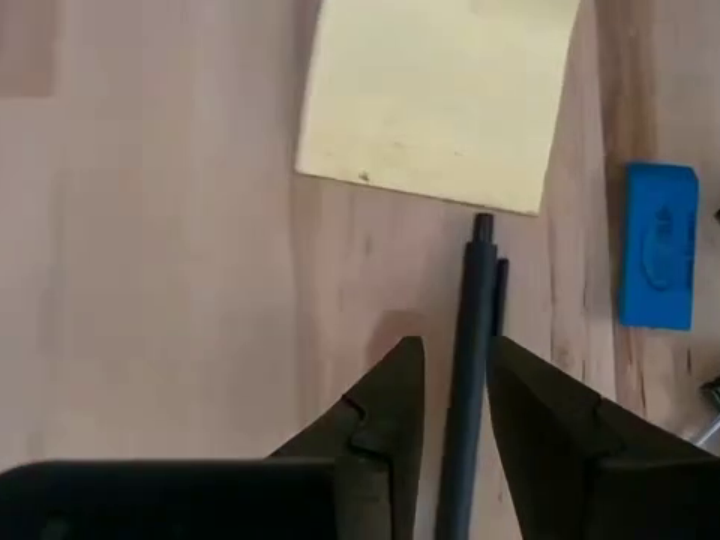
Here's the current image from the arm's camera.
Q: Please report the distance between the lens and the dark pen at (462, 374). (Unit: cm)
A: 13.9 centimetres
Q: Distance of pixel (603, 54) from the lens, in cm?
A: 14.6 centimetres
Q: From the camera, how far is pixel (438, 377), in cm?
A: 14.5 centimetres
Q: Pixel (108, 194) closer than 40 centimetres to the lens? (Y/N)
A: Y
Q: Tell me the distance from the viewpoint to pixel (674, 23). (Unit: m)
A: 0.143 metres
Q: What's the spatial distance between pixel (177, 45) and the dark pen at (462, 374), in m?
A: 0.143 metres
